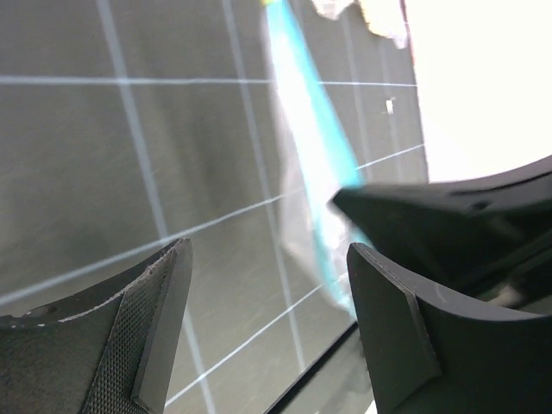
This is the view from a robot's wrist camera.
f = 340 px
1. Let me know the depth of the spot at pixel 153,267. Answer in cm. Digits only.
10.8
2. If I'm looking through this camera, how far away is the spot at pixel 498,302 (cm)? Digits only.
14.8
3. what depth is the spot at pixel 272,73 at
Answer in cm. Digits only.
32.6
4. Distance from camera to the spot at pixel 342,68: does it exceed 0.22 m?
Yes
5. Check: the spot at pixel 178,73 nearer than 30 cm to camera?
Yes
